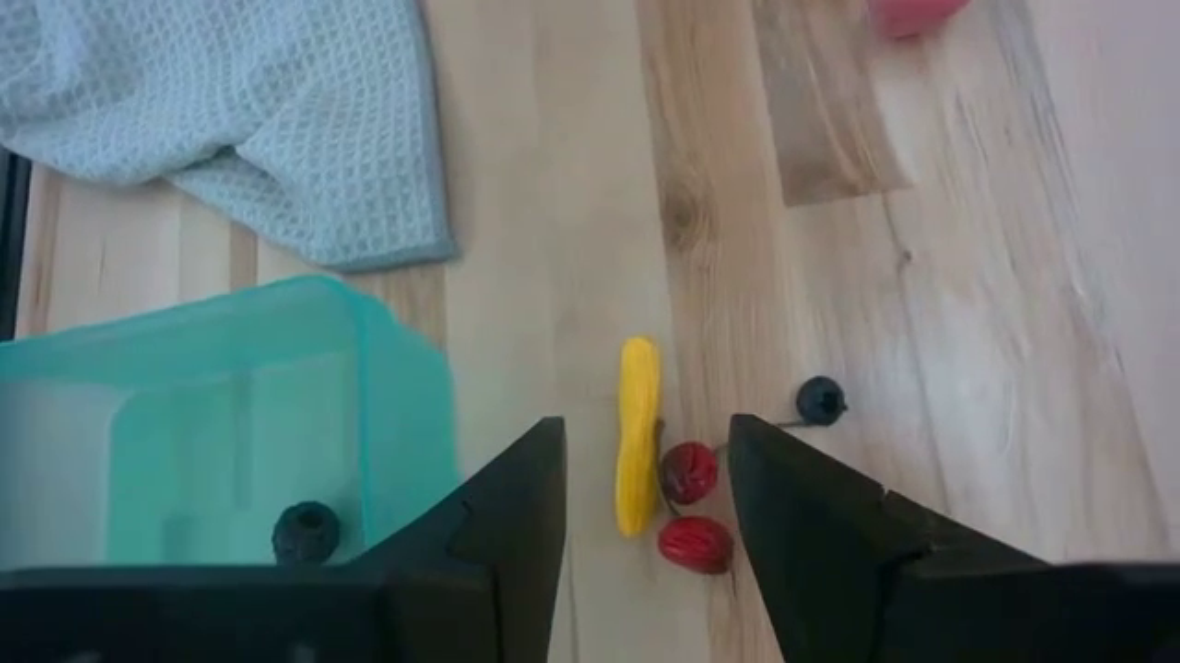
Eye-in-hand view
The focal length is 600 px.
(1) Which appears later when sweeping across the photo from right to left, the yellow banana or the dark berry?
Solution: the yellow banana
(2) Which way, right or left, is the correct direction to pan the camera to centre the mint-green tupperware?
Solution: left
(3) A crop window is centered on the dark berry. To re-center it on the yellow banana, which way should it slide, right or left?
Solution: left
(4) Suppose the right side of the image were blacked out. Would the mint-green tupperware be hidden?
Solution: no
